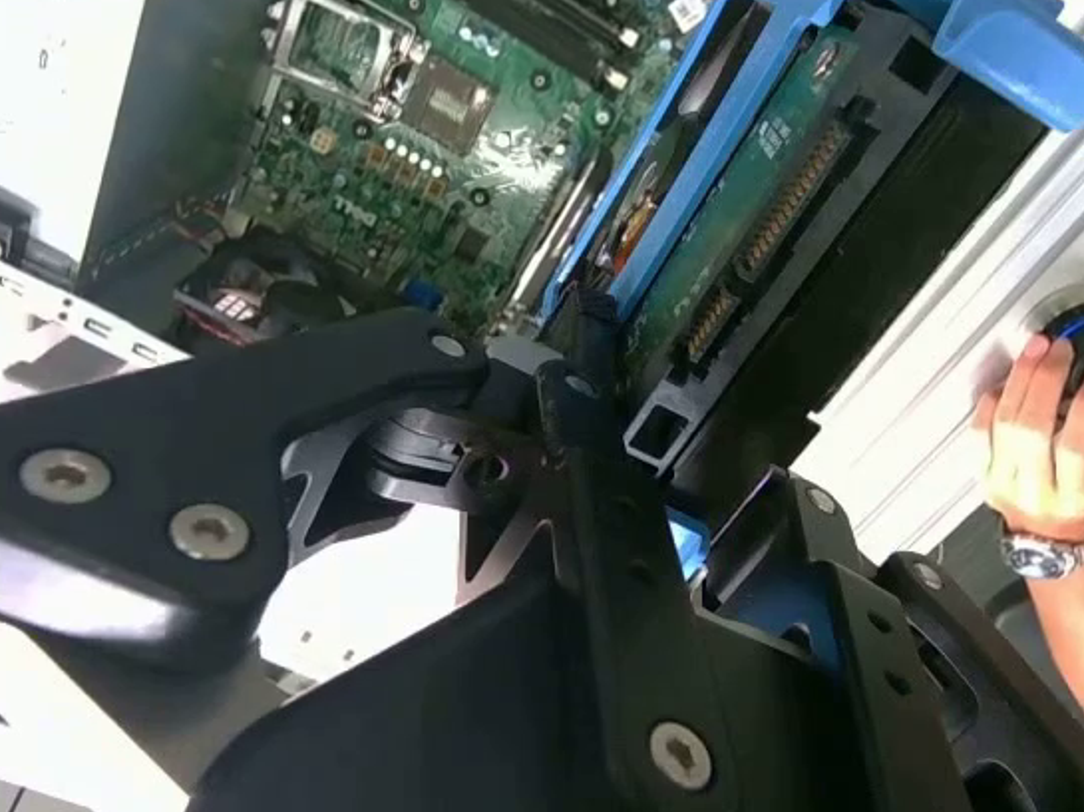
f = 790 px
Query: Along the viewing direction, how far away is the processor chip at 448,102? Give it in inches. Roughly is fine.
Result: 17in
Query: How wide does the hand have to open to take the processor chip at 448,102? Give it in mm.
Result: 42mm
